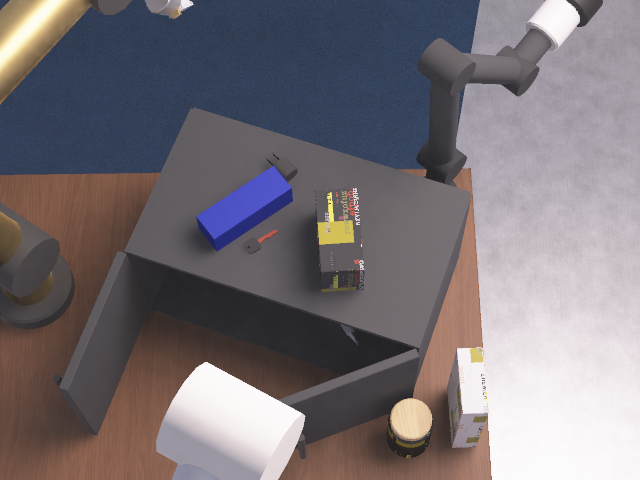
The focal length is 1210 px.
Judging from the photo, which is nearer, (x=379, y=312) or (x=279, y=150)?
(x=379, y=312)

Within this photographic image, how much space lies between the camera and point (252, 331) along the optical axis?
1.955m

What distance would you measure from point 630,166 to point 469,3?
4.111 feet

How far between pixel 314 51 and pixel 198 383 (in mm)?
1212

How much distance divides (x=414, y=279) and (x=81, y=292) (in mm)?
586

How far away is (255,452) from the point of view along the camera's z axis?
994 millimetres

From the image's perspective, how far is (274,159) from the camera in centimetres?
183.4

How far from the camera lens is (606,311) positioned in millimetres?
2955

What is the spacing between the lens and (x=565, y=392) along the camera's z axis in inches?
112.99

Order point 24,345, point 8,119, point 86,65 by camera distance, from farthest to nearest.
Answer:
point 8,119, point 86,65, point 24,345

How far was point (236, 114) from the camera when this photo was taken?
233.4 centimetres

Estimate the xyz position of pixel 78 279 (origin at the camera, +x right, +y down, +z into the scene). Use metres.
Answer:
(-0.400, 0.065, 2.007)

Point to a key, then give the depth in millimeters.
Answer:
(256, 243), 1772 millimeters

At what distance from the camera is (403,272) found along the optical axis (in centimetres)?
175.2

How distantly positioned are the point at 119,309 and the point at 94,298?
187mm

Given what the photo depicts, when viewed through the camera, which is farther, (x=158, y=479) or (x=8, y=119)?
(x=8, y=119)

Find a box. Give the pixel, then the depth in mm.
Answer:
(467, 397), 1722 mm

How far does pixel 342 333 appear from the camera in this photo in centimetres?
195.1

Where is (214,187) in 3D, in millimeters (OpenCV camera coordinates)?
(-158, -79, 1816)
